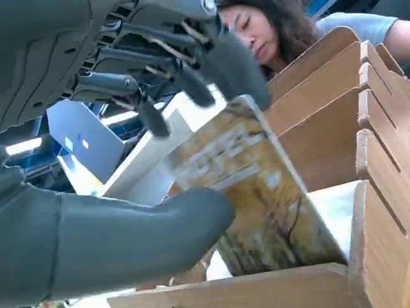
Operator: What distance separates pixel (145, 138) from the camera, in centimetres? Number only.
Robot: 57.1
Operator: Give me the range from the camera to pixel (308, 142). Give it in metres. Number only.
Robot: 0.140
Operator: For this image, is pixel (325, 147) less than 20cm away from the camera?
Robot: yes
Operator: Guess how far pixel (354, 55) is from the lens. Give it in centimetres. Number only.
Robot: 16.2
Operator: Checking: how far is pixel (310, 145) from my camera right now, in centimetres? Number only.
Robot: 14.1
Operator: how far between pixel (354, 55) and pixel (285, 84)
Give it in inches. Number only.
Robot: 2.2
